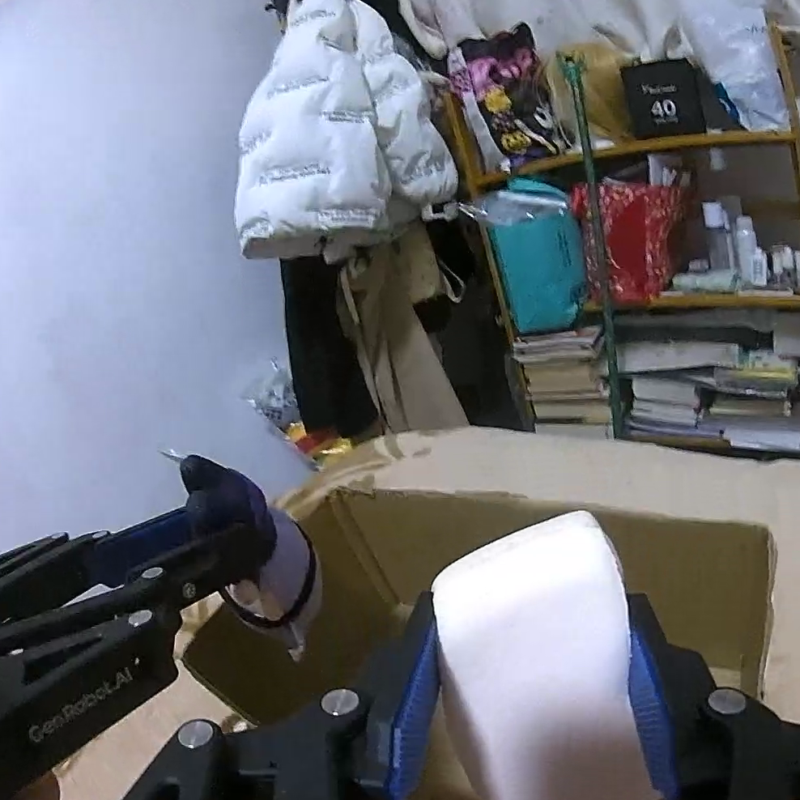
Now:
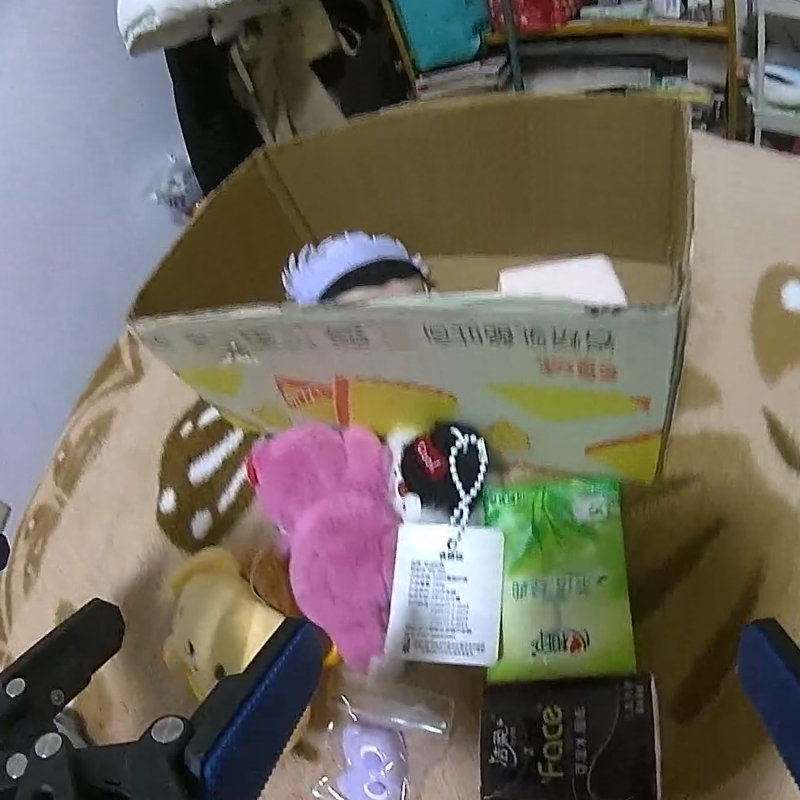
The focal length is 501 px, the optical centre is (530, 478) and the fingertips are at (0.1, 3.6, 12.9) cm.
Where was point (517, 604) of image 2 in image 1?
out of view
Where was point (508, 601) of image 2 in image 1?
out of view
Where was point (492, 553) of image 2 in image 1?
out of view
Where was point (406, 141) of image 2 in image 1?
[482, 523]
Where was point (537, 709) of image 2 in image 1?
out of view
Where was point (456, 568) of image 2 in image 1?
out of view
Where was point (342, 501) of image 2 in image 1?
out of view
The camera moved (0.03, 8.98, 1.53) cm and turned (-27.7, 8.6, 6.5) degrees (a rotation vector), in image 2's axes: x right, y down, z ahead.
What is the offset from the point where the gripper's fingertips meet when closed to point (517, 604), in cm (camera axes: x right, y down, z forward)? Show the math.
In image 1: out of view, so can't triangulate
Depth by eye ≈ 17.3 cm
Right of the camera = (x − centre x) × depth / focal length = (517 − 530) × 17.3 / 501 = -0.4 cm
Down from the camera = (y − centre y) × depth / focal length = (604 − 478) × 17.3 / 501 = 4.4 cm
Offset = (right, down, depth) − fingertips = (-0.4, 4.4, 17.3) − (0.1, 3.6, 12.9) = (-0.5, 0.8, 4.4) cm
Between the fingers? no
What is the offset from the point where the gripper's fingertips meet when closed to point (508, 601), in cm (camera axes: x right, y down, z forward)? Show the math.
In image 1: out of view, so can't triangulate
Depth by eye ≈ 17.3 cm
Right of the camera = (x − centre x) × depth / focal length = (508 − 530) × 17.3 / 501 = -0.8 cm
Down from the camera = (y − centre y) × depth / focal length = (601 − 478) × 17.3 / 501 = 4.2 cm
Offset = (right, down, depth) − fingertips = (-0.8, 4.2, 17.3) − (0.1, 3.6, 12.9) = (-0.9, 0.6, 4.4) cm
Between the fingers? no
